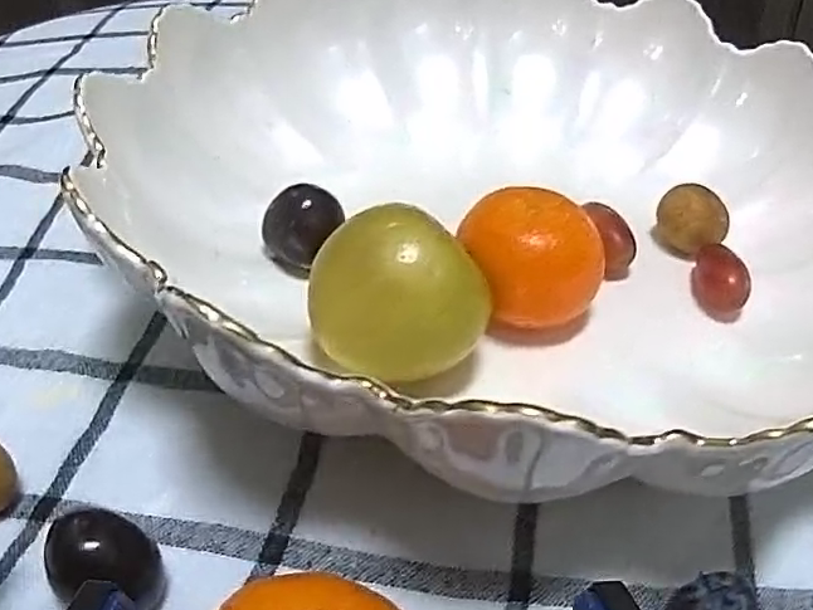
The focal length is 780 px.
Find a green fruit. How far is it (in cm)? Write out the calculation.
Pixel: (400, 306)
Opposite edges: (334, 231), (452, 365)
Size in the image = √((452 - 334)² + (365 - 231)²) = 179 px
Real size ≈ 4.5 cm
Distance from the camera = focal length × real size / size in the image = 780 × 4.5 / 179 = 19.6 cm
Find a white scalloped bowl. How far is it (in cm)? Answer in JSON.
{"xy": [420, 84], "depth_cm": 31.8}
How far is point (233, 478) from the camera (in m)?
0.201
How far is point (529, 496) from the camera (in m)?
0.154
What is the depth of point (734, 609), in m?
0.157
